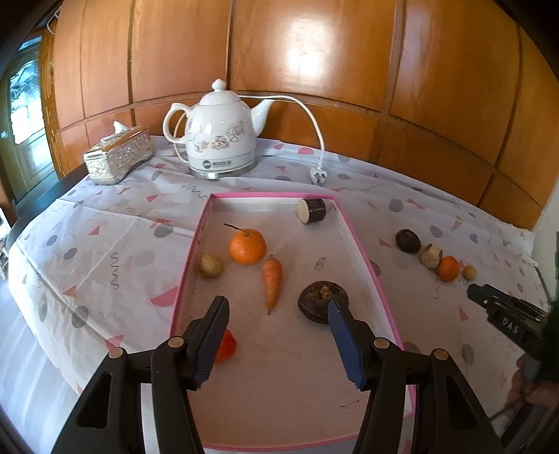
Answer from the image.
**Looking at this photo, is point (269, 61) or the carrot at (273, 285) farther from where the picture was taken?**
My answer is point (269, 61).

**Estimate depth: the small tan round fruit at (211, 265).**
About 0.208 m.

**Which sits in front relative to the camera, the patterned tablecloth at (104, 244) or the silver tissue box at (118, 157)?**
The patterned tablecloth, I think.

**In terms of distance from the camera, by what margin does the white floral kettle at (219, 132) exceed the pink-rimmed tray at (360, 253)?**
Close to 0.107 m.

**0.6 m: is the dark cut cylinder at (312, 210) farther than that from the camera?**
Nope

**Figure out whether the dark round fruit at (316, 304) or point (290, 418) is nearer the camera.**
That's point (290, 418).

